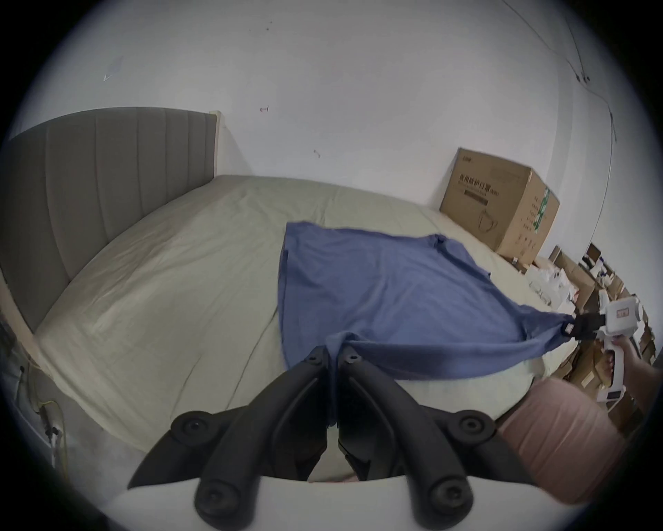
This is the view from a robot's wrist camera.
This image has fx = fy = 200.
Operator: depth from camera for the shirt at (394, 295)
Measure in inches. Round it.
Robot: Close to 13 in.
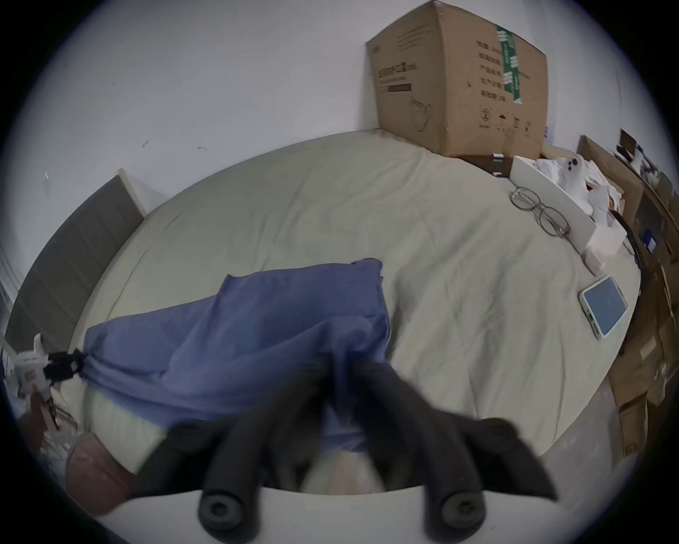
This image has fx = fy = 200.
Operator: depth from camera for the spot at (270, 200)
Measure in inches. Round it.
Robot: Close to 16 in.
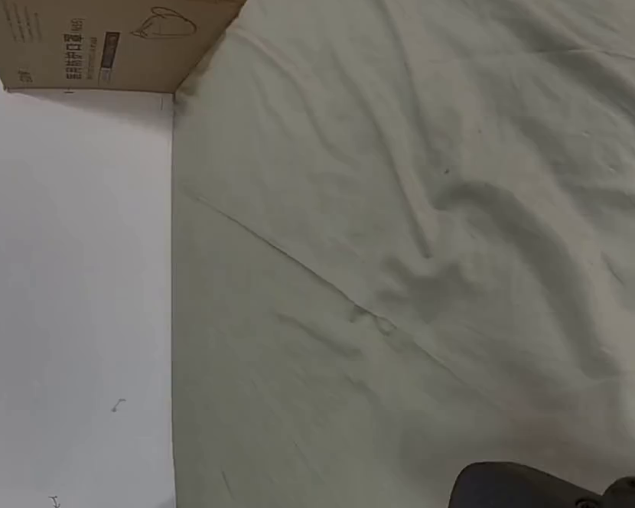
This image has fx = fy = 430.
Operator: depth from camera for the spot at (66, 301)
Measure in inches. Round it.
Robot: Close to 41 in.
